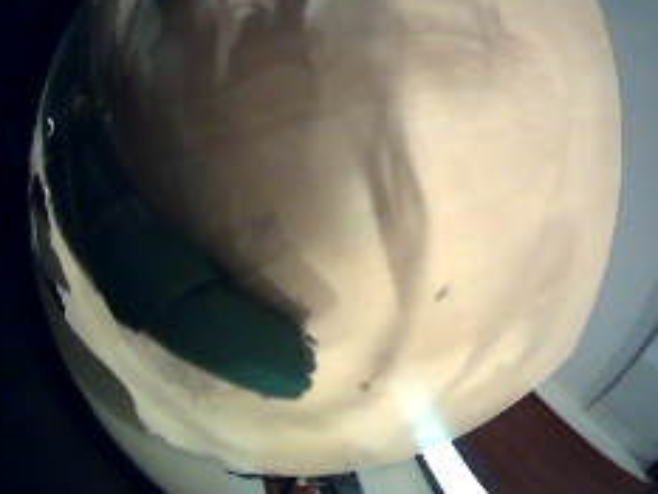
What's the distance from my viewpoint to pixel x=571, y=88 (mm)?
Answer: Maybe 39 millimeters.
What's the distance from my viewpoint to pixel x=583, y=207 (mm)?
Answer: Maybe 70 millimeters.
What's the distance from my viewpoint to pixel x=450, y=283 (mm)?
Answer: Maybe 85 millimeters.
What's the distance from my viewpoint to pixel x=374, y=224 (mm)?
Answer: Maybe 72 millimeters.
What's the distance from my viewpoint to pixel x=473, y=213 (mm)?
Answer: Maybe 71 millimeters.
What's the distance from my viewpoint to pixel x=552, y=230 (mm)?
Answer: Maybe 76 millimeters.
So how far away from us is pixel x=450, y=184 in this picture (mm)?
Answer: Roughly 66 millimeters from the viewpoint.
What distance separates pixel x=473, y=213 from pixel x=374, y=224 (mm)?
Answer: 42 millimeters or so.
